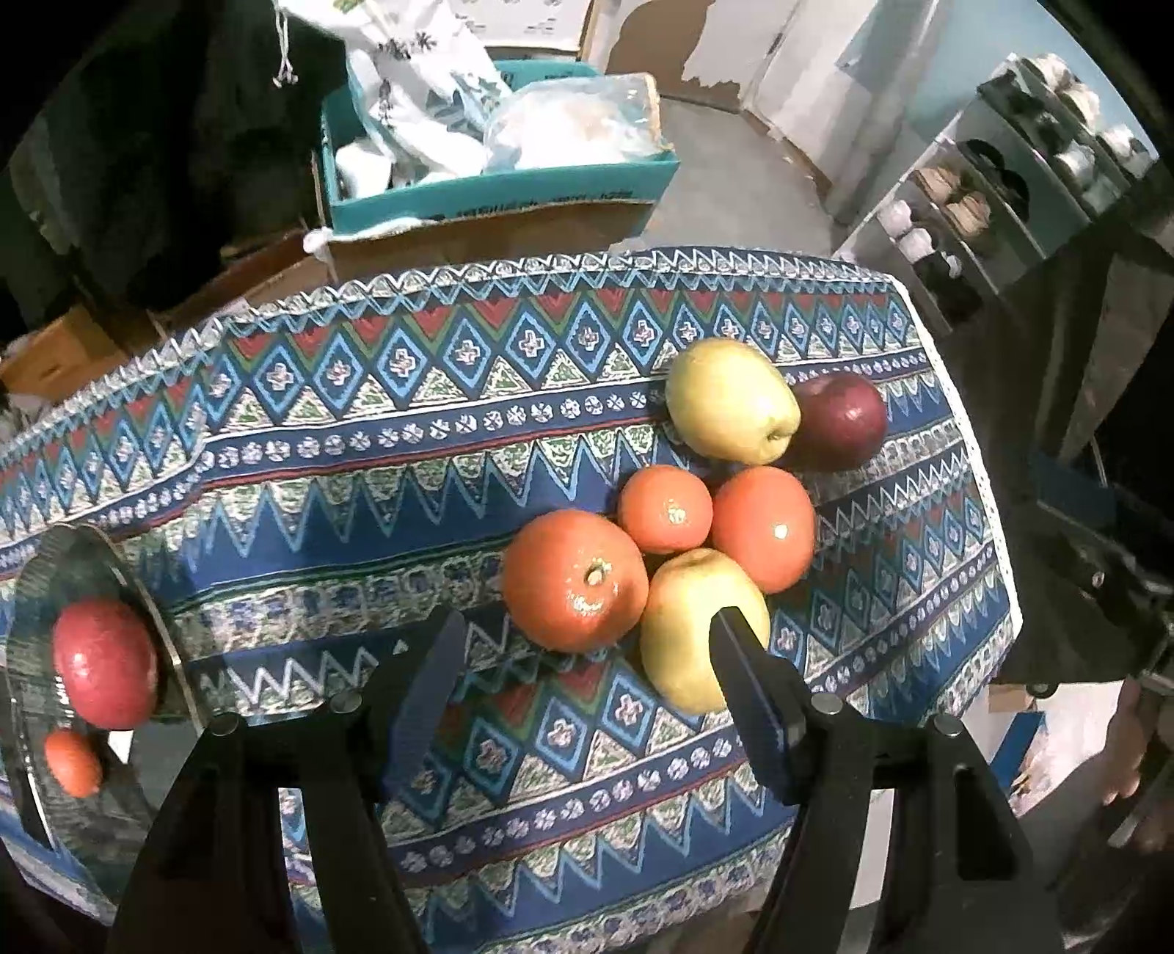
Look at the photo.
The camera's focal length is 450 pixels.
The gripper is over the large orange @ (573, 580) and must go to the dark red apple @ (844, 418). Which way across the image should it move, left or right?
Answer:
Right
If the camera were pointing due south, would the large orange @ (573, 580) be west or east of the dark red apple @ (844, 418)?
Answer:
East
